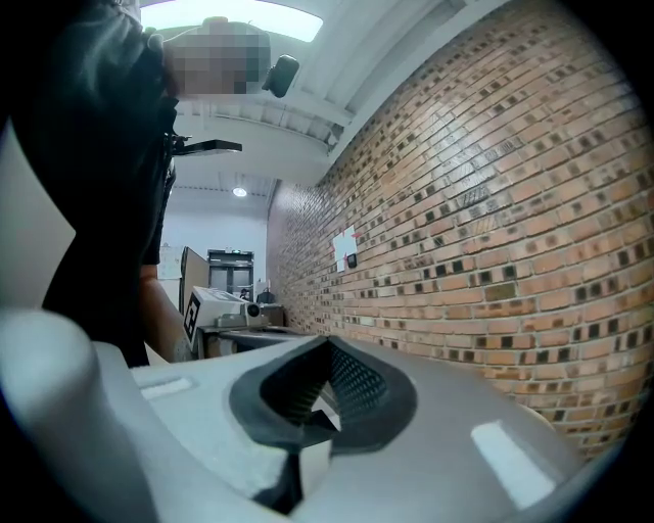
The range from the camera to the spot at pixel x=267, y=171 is 151.7 centimetres.
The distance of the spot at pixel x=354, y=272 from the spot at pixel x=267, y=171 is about 145.4 centimetres.
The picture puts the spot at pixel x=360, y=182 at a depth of 108.1 centimetres.
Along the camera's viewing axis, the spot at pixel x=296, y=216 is 245.9 centimetres out.
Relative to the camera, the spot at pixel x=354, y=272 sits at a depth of 112.0 centimetres.
